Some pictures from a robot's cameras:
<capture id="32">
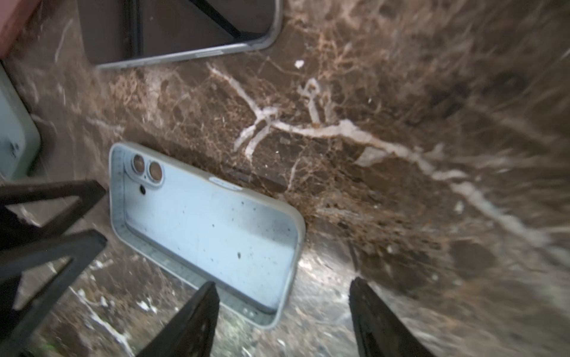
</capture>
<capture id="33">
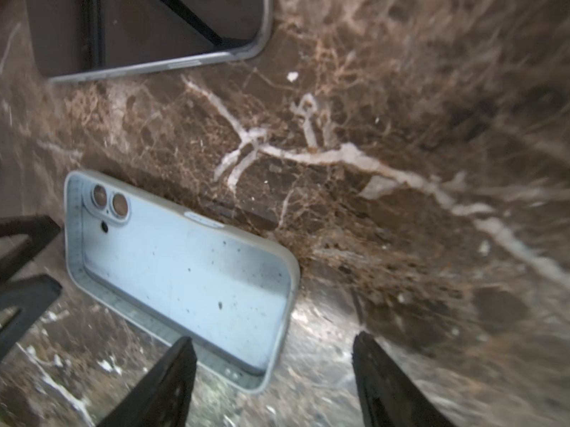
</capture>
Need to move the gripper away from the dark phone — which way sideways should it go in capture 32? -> right
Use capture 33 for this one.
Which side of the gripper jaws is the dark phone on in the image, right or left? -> left
